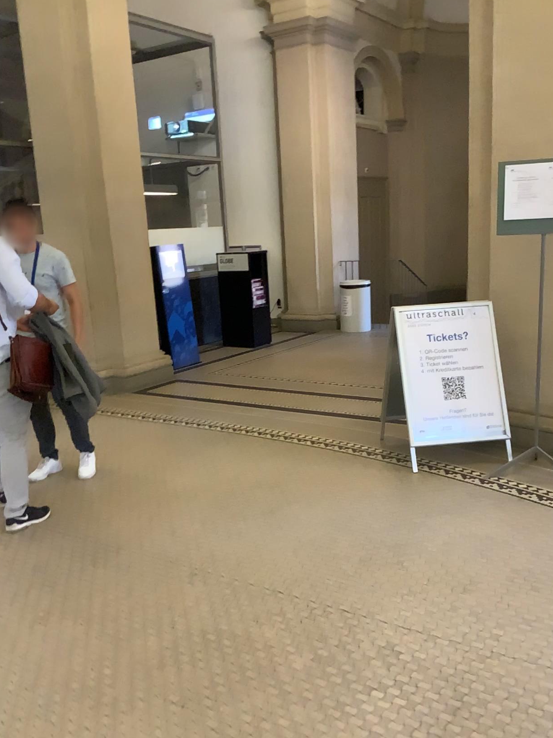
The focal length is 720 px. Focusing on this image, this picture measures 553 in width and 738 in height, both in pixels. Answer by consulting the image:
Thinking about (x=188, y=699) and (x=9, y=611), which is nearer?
(x=188, y=699)

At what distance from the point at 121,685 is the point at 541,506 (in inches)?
94.6

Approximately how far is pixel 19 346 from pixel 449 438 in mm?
2583

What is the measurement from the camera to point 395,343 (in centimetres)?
482

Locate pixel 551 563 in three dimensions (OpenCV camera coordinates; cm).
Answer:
(122, 86, 318)

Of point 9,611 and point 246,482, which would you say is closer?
point 9,611

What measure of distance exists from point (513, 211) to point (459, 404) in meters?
1.24

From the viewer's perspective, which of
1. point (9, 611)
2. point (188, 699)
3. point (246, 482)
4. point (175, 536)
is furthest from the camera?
point (246, 482)

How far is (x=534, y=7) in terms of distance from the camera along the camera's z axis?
427cm

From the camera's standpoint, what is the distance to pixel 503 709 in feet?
7.42

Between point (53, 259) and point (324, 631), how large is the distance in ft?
8.17

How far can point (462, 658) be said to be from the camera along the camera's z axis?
253 cm

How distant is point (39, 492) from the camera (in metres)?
4.39

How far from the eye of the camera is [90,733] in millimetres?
2256

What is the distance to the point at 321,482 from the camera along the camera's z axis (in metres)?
4.37

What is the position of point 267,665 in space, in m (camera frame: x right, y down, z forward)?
(-0.03, 1.06, 2.56)

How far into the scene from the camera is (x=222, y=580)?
320 centimetres

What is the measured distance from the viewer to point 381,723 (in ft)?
7.30

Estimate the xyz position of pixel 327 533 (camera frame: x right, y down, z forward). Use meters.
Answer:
(0.26, 0.84, 3.64)

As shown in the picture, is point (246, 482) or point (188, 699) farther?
point (246, 482)

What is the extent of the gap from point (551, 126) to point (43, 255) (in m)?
3.06

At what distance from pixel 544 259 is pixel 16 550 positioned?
139 inches

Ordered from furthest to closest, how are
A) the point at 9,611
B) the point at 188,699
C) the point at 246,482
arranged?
1. the point at 246,482
2. the point at 9,611
3. the point at 188,699
